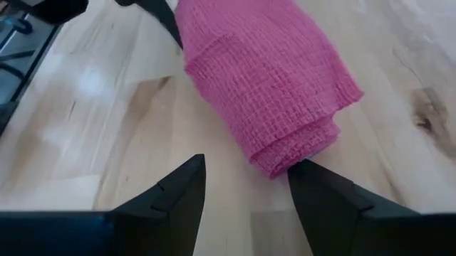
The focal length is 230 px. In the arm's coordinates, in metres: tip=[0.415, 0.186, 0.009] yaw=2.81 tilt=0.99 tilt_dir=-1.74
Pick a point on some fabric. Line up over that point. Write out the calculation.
Fabric: pixel (266, 70)
Spot straight below the gripper: (253, 176)
Error right in the image ≈ 0.015 m
Error up in the image ≈ 0.025 m
Image right, in the arm's axes = (cos(yaw), sin(yaw)) = (cos(2.81), sin(2.81)) = (-0.946, 0.326)
Image up, in the arm's axes = (-sin(yaw), cos(yaw)) = (-0.326, -0.946)
Move = error right × image right + error up × image up = 0.015 × (-0.946, 0.326) + 0.025 × (-0.326, -0.946) = (-0.022, -0.019) m
Goal = tip + move = (0.415, 0.186) + (-0.022, -0.019) = (0.393, 0.167) m
Distance to move = √((-0.022)² + (-0.019)²) = 0.029 m
Lined up to begin with (within 0.02 m)? 0.029 ≥ 0.02, so no
